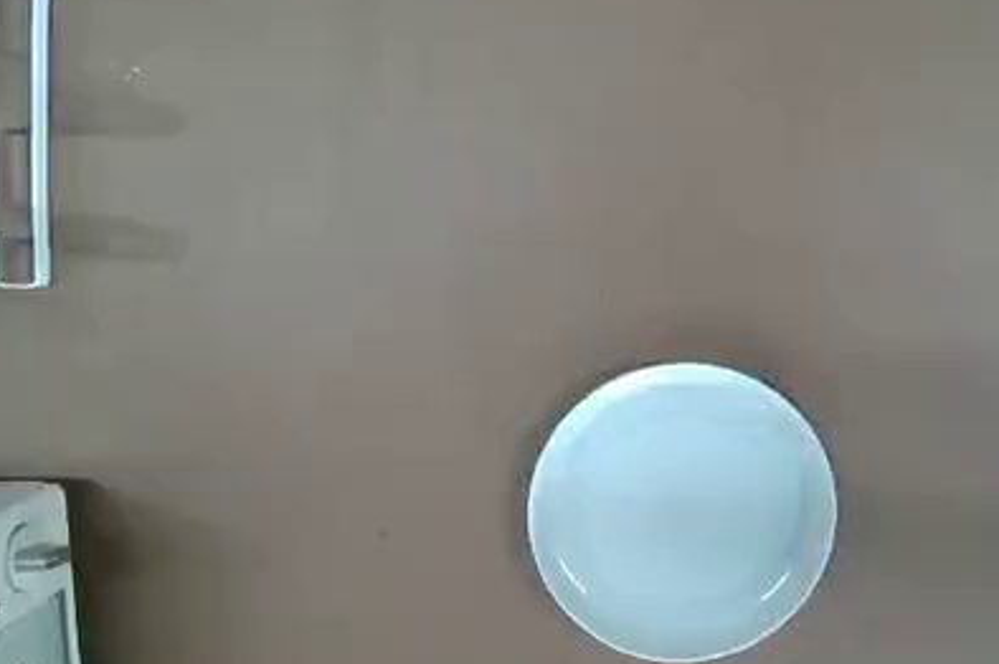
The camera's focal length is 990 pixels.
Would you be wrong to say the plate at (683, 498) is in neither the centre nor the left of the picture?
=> No
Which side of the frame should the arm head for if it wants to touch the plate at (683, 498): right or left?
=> Right
